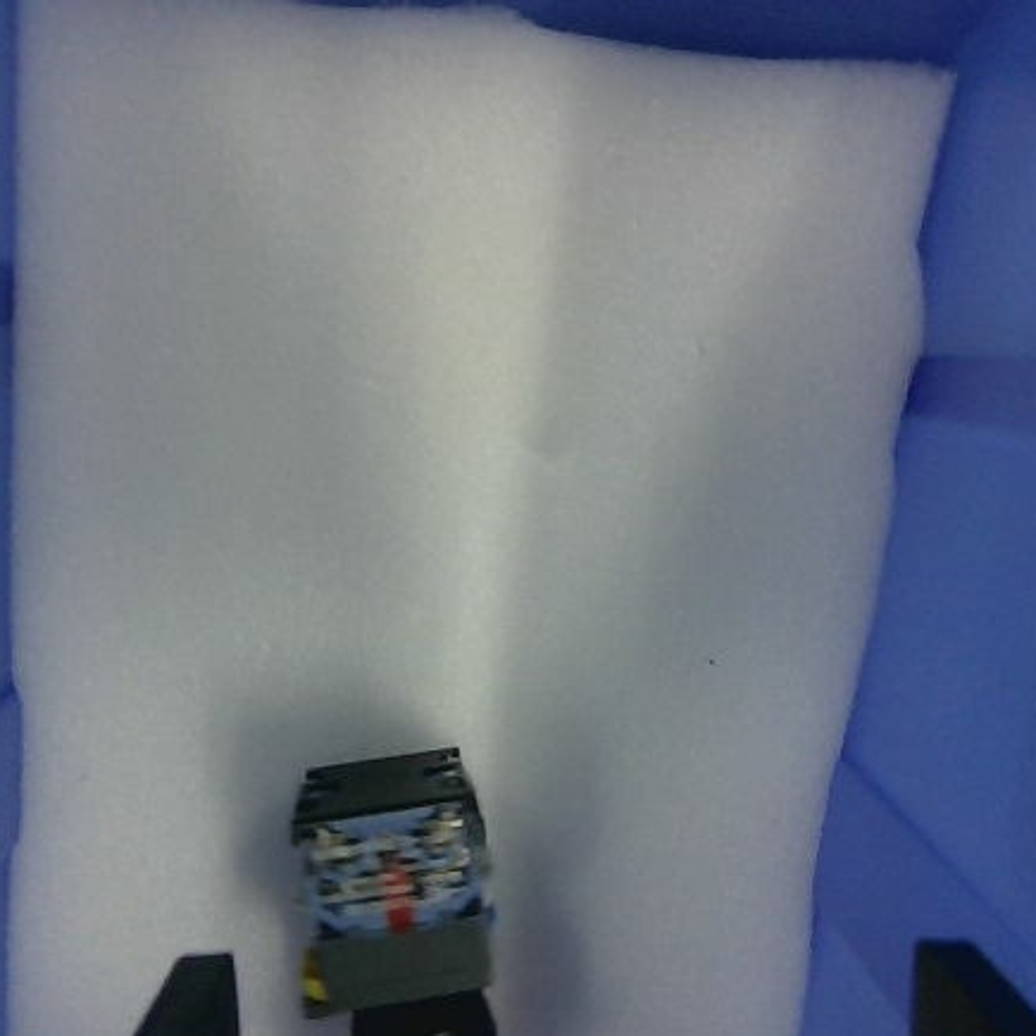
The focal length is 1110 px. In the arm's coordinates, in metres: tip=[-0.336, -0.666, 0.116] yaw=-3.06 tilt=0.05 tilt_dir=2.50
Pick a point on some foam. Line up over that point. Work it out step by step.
Foam: pixel (467, 346)
Going straight down, the gripper lands at: (523, 766)
Offset right in the picture ≈ -0.010 m
Offset up in the picture ≈ 0.094 m
Picture right, in the arm's axes = (cos(yaw), sin(yaw)) = (cos(-3.06), sin(-3.06)) = (-0.997, -0.082)
Picture up, in the arm's axes = (-sin(yaw), cos(yaw)) = (0.082, -0.997)
Move = offset right * picture right + offset up * picture up = -0.010 * (-0.997, -0.082) + 0.094 * (0.082, -0.997) = (0.018, -0.093) m
New position = tip + move = (-0.336, -0.666) + (0.018, -0.093) = (-0.318, -0.759) m
Distance to move = sqrt(0.018^2 + (-0.093)^2) = 0.095 m
Already lined up (within 0.02 m)? 0.095 >= 0.02, so no
